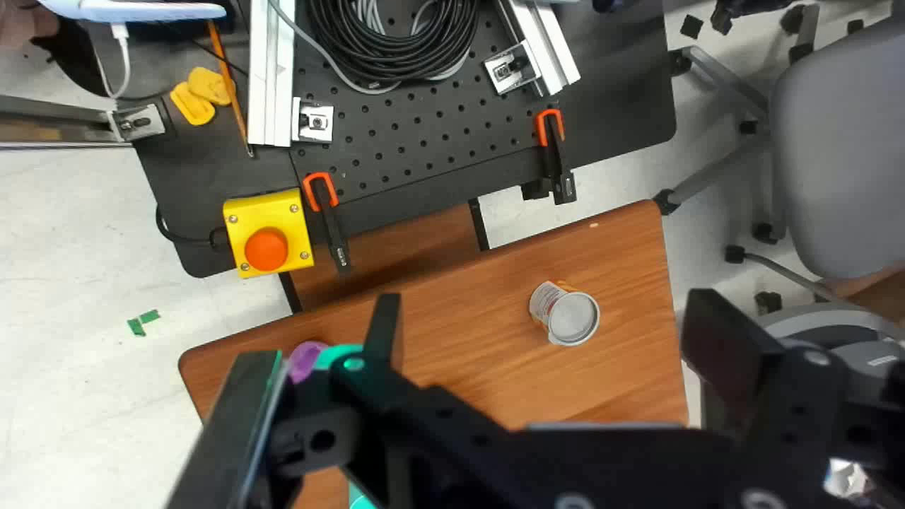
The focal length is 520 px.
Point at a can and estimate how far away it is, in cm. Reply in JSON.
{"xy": [566, 314], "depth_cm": 56.4}
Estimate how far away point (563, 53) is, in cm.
52.5
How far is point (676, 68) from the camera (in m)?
1.303
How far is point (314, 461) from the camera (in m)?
0.113
